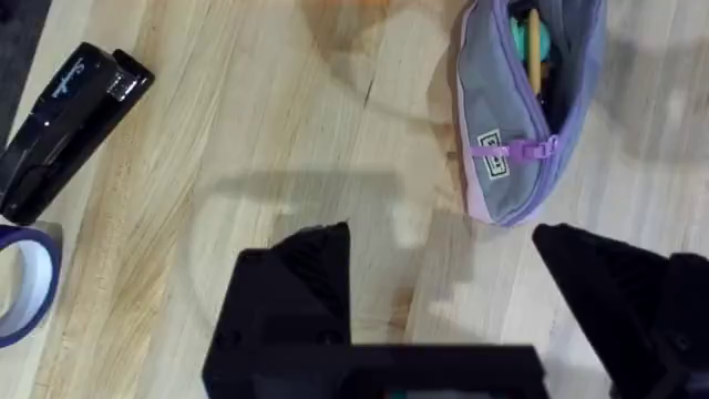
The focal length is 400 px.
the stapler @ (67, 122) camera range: 0.34 meters.
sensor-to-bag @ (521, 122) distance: 0.31 meters.
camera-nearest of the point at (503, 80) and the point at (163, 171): The point at (503, 80).
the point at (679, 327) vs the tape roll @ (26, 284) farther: The tape roll @ (26, 284).
